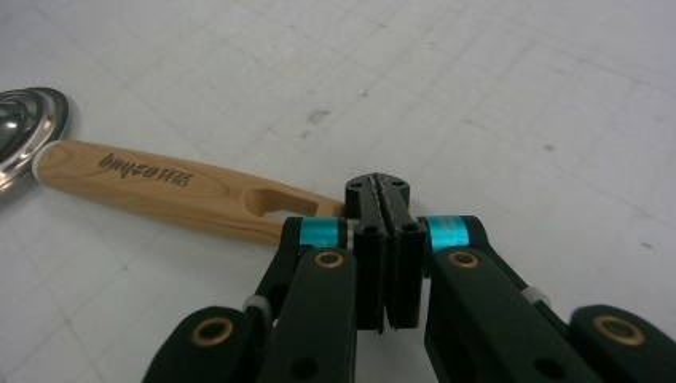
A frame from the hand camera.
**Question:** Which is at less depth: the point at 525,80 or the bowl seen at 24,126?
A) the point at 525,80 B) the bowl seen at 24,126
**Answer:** A) the point at 525,80

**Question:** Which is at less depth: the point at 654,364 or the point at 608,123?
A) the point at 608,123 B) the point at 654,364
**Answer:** B) the point at 654,364

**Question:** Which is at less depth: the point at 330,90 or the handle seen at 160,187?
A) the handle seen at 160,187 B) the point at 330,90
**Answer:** A) the handle seen at 160,187

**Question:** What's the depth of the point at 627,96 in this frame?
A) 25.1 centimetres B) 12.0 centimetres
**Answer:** B) 12.0 centimetres

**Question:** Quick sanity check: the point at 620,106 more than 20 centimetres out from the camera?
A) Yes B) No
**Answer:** B) No

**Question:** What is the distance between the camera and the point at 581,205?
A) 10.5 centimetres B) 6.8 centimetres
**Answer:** A) 10.5 centimetres

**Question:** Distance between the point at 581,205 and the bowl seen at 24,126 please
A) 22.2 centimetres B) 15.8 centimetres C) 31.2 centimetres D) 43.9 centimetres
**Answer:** A) 22.2 centimetres

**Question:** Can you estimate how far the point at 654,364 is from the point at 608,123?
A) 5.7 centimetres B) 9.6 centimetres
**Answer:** B) 9.6 centimetres

